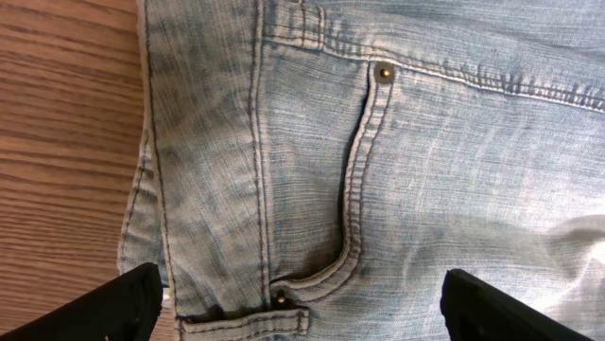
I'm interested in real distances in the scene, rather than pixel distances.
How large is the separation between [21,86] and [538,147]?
281 millimetres

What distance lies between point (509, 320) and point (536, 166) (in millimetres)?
161

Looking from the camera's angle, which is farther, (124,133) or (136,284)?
(124,133)

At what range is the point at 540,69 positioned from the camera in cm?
17.2

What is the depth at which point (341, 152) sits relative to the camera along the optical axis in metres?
0.156

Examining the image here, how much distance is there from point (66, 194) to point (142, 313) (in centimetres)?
11.5

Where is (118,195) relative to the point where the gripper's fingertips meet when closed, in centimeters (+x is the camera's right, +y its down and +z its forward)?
(-9.9, -2.1, 7.0)

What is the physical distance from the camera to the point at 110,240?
0.171 metres

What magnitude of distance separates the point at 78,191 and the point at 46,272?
2.10 inches

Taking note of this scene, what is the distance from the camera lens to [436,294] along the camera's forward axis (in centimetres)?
16.5

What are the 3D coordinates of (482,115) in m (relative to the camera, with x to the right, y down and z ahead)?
(0.100, -0.032, 0.171)

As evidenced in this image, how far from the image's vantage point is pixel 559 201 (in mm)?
196

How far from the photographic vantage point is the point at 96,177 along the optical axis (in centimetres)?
16.1

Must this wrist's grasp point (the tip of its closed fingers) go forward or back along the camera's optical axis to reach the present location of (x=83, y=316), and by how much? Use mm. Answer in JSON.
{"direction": "back", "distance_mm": 33}

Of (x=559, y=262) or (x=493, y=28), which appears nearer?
(x=493, y=28)

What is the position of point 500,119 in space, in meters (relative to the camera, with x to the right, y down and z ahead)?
(0.113, -0.030, 0.175)

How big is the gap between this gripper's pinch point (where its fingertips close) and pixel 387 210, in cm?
8.5

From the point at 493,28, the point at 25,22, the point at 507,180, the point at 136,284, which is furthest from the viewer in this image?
the point at 507,180

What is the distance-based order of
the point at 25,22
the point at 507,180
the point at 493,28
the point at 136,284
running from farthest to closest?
the point at 507,180
the point at 493,28
the point at 25,22
the point at 136,284

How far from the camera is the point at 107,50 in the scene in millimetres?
145

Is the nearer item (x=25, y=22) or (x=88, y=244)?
(x=25, y=22)

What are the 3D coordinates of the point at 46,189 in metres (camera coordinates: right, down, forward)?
(-0.135, 0.010, 0.159)

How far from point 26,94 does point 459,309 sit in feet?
0.663

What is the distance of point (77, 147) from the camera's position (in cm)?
15.5

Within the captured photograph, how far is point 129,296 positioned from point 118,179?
104mm

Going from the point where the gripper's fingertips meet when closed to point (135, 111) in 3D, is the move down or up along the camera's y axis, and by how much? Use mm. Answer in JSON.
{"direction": "up", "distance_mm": 64}

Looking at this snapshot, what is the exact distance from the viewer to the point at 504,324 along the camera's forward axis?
0.221 feet
